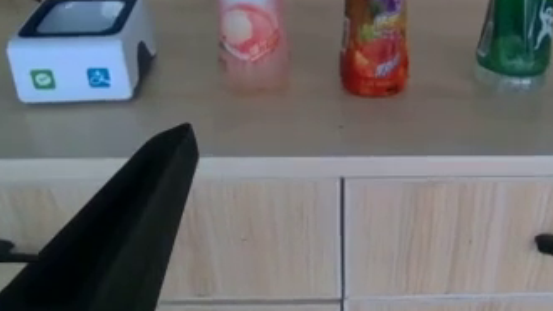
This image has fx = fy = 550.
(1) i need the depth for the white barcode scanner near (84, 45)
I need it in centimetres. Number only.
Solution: 47.0
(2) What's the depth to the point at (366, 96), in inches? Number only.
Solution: 19.1
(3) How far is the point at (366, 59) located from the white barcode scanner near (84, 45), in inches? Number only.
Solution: 9.0
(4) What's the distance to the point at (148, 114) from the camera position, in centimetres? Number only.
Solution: 47.7
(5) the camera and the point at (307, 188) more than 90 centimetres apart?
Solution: No
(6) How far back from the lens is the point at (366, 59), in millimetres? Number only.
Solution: 471
